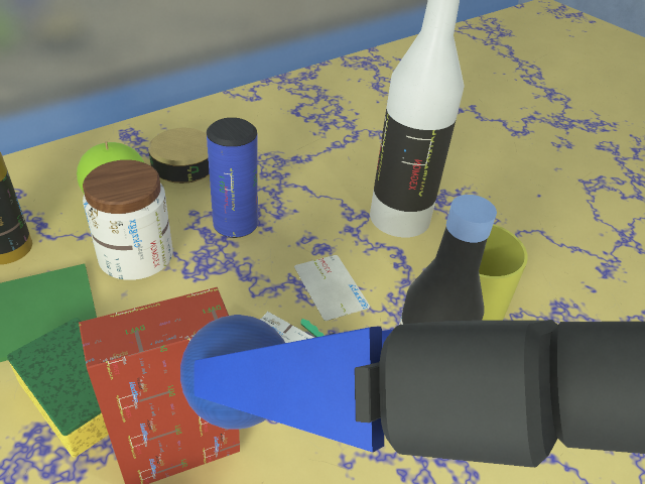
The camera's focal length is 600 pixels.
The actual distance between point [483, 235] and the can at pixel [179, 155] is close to 18.5 in.
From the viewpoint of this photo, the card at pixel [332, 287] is 25.7 in away.
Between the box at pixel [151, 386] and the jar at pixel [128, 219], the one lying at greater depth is the jar.
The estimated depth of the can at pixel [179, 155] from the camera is 29.7 in.
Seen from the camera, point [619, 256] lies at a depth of 28.5 in.
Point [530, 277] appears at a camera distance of 27.0 in.
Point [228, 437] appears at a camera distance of 19.0 in.
